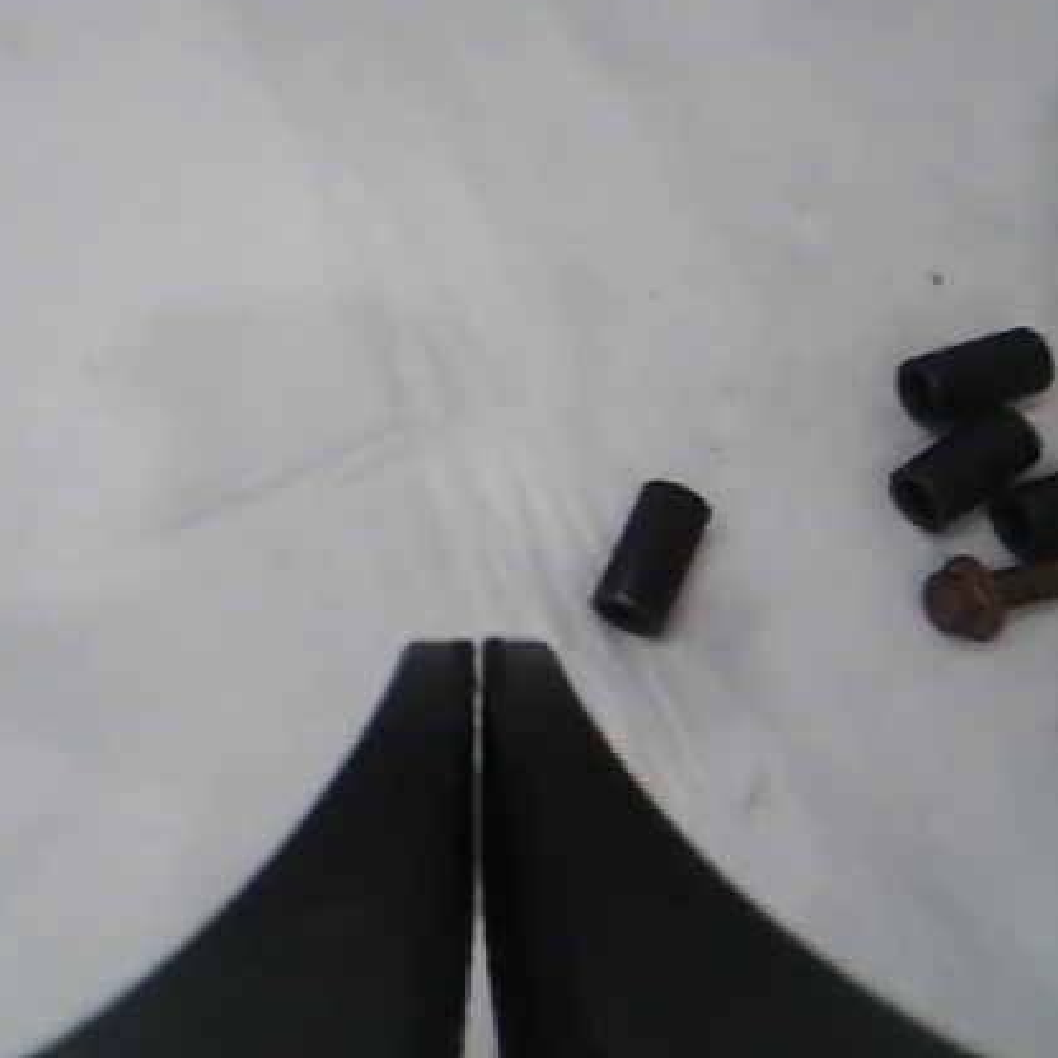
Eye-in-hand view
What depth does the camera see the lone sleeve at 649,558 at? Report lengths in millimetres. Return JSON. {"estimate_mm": 284}
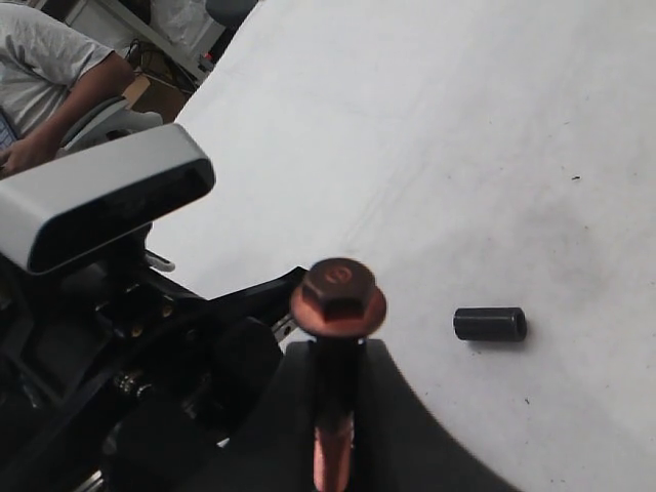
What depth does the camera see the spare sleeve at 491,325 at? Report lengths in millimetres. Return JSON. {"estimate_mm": 261}
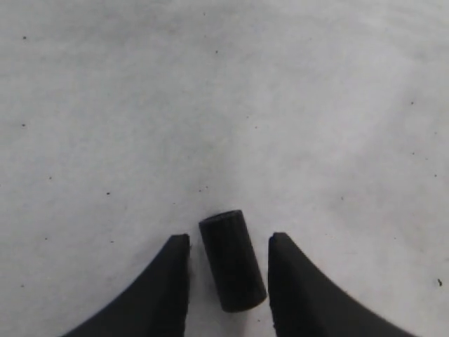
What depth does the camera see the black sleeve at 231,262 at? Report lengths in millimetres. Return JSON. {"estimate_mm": 121}
